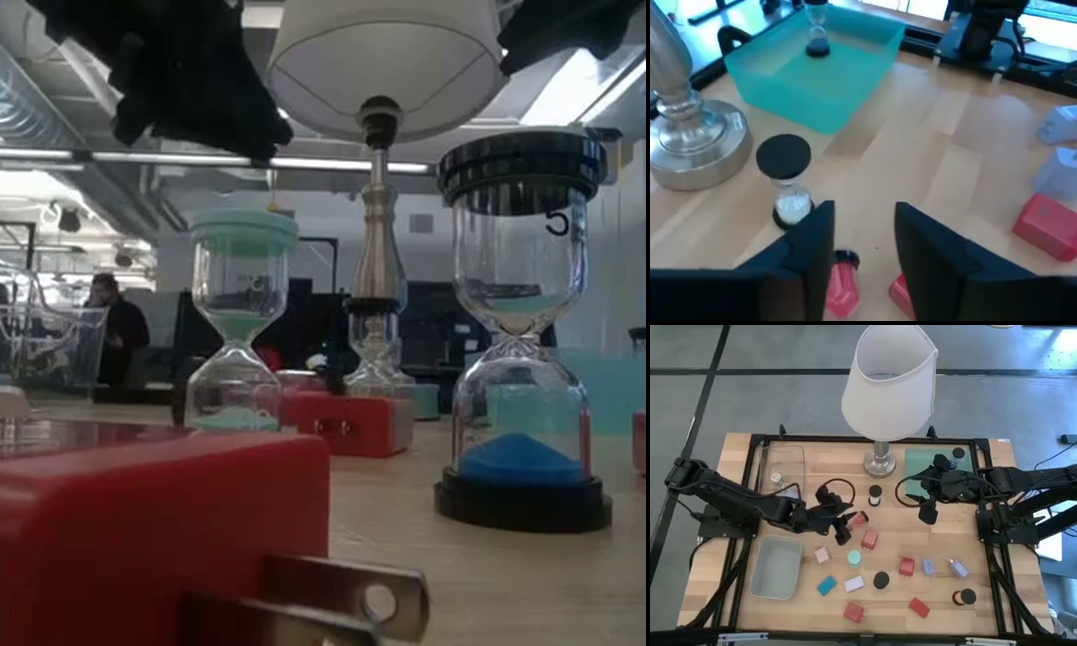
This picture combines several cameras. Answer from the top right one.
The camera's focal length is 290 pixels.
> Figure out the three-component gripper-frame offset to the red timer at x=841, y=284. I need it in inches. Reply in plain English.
In gripper coordinates, the offset from the fingertips to the red timer at x=841, y=284 is 0 inches to the left, 5 inches down and 4 inches forward.
